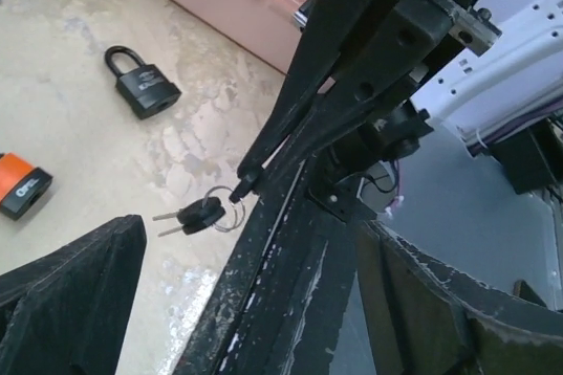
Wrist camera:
If the photo is flipped horizontally, on which side of the orange padlock at (4, 180) would the black padlock at (143, 88) appear: right or left?
left
To slide the orange padlock at (4, 180) away from the centre of the photo, which side of it should you push on, right or left?
right
Rotating the image by a half turn, which half holds the black padlock at (143, 88), left or right?
right
